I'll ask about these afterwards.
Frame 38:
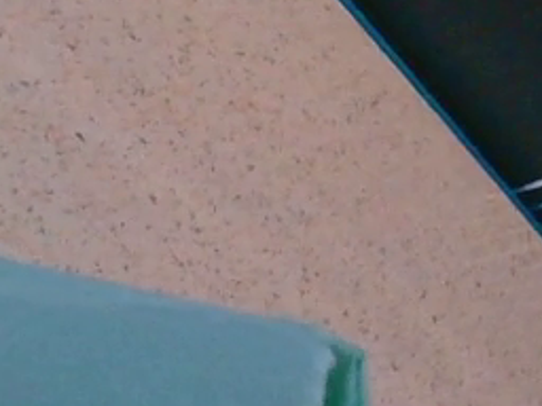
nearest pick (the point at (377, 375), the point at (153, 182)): the point at (153, 182)
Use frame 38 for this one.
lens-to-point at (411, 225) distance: 0.461 m
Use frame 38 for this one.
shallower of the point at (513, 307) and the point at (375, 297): the point at (375, 297)
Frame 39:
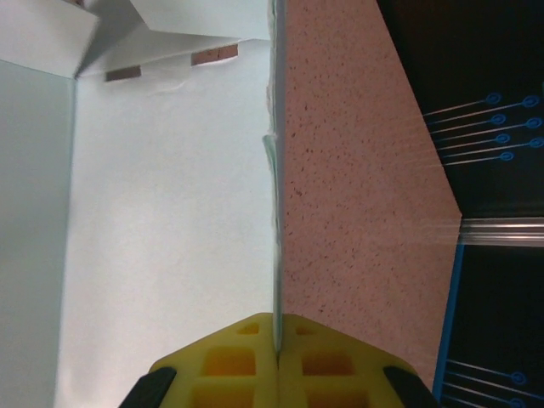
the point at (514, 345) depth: 0.510 m
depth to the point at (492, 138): 0.501 m
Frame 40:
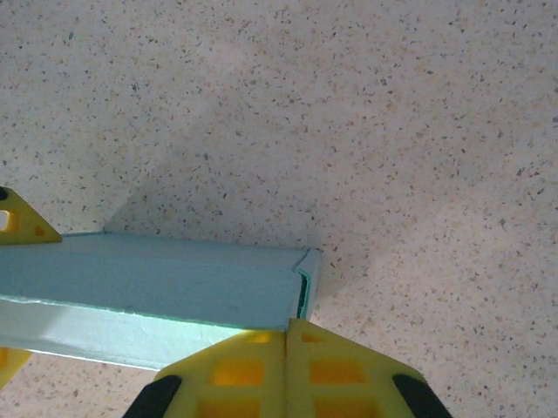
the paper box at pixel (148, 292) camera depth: 0.096 m
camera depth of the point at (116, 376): 0.236 m
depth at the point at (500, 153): 0.204 m
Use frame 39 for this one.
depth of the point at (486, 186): 0.576 m
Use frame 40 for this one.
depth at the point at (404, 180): 0.211 m
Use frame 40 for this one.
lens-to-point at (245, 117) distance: 0.226 m
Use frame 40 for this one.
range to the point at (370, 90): 0.215 m
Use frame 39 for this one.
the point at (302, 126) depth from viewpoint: 0.278 m
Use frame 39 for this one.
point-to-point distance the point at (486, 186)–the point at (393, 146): 0.280 m
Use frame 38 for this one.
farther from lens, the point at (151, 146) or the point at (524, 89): the point at (524, 89)
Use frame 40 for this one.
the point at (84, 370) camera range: 0.240 m
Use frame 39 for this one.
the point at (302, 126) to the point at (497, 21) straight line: 0.301 m
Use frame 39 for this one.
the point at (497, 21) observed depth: 0.385 m
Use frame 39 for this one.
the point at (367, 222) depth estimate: 0.352 m
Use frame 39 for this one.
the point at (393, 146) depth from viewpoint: 0.411 m
